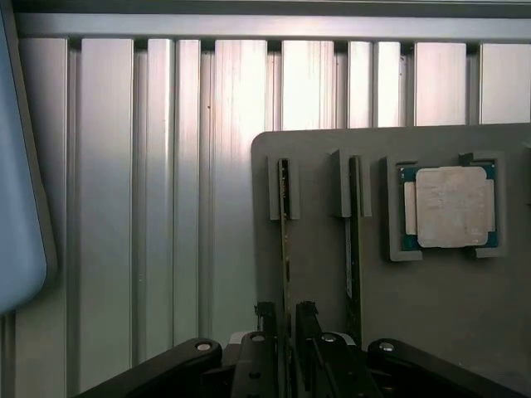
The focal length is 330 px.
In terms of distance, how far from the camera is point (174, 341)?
0.196 metres

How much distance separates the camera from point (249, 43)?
19.6 cm

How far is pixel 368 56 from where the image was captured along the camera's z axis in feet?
0.645

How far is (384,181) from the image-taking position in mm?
182

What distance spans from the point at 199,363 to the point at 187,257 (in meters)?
0.112

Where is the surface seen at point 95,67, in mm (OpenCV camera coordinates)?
(-102, -82, 195)

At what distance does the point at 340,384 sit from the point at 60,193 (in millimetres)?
190

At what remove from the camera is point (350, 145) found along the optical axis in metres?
0.188

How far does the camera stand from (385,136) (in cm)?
18.8

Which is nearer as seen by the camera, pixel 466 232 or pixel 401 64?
pixel 466 232

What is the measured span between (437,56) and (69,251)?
25.2 cm

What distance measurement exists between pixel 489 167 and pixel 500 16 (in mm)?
99

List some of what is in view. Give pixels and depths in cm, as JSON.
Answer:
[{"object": "square silver processor", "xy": [451, 207], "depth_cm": 17.4}, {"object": "grey holder", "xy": [319, 250], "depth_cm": 18.7}]

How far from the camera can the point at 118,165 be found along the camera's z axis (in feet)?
0.641

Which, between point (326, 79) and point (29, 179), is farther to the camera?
point (326, 79)

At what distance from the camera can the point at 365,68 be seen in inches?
7.74

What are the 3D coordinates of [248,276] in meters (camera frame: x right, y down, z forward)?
(-0.010, 0.043, 0.194)

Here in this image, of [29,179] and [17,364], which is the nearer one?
[29,179]
